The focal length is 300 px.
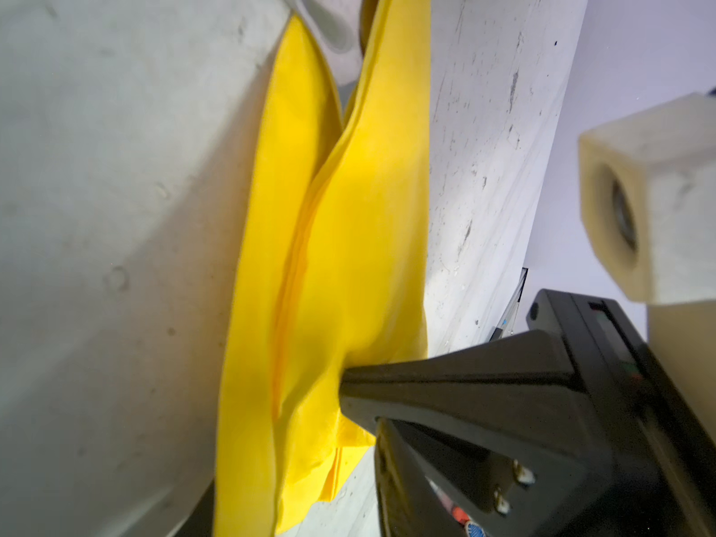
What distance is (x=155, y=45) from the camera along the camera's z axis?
0.047 metres

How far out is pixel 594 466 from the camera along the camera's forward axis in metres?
0.085

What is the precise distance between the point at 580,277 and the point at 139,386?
29.84 inches

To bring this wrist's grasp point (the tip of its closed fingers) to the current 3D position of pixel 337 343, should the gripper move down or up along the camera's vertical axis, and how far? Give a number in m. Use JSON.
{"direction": "up", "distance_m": 0.024}

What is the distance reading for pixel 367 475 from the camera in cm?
19.1

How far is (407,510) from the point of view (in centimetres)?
6.4

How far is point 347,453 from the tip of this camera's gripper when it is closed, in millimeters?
56

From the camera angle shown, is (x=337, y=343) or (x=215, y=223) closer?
(x=215, y=223)

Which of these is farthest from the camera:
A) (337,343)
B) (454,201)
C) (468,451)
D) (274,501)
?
(454,201)

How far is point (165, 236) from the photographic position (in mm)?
56

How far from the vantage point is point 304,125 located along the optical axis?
74 millimetres

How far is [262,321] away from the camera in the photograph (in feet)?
0.252

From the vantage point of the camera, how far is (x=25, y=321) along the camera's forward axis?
4.2cm

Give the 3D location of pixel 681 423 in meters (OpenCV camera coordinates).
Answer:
(0.088, 0.040, 0.095)

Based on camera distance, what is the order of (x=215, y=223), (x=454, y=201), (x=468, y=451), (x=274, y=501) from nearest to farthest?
(x=215, y=223)
(x=274, y=501)
(x=468, y=451)
(x=454, y=201)

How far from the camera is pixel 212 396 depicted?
3.01 inches

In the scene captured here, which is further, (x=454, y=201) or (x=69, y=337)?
(x=454, y=201)

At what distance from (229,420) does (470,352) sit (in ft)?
0.286

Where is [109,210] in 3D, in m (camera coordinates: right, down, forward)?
(-0.043, -0.009, 0.047)

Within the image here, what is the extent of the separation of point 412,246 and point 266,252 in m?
0.069

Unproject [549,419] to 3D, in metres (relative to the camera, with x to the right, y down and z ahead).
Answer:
(0.055, 0.041, 0.095)

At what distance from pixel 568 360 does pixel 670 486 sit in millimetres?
34

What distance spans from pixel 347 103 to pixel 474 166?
0.153m

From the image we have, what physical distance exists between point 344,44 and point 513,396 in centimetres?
11.0

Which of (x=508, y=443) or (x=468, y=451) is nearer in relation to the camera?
(x=508, y=443)

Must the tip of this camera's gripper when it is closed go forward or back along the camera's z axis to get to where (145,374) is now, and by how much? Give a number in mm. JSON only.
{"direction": "back", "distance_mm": 34}

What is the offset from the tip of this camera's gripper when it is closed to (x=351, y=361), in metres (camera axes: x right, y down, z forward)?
(0.008, -0.014, 0.030)
